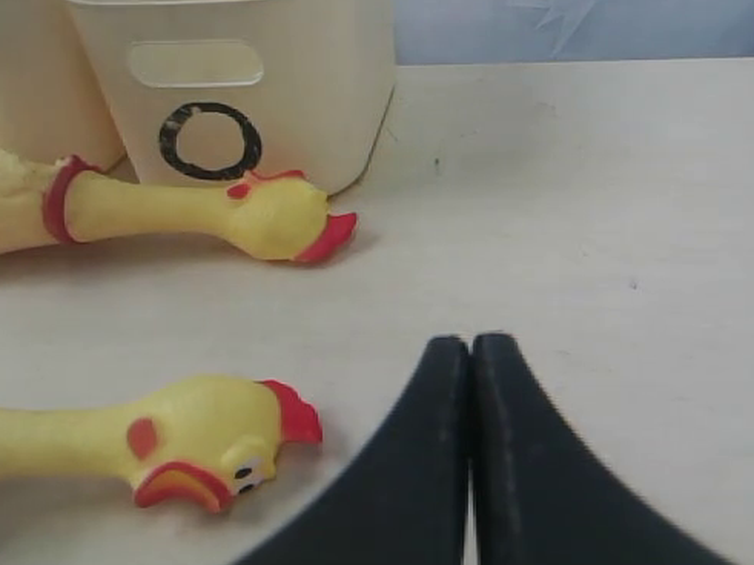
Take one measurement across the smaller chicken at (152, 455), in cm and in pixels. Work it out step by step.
True size ≈ 4.3 cm
Opposite edges: (152, 393), (152, 504)
Apparent size = 504 - 393 = 111 px
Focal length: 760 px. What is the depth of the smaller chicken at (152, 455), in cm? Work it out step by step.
Distance = focal length · true size / apparent size = 760 · 4.3 / 111 = 29.4 cm
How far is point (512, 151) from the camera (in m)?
0.554
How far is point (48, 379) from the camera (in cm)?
38.2
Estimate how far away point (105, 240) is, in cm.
48.4
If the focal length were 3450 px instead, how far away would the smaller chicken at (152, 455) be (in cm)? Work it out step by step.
Distance = focal length · true size / apparent size = 3450 · 4.3 / 111 = 133.6 cm
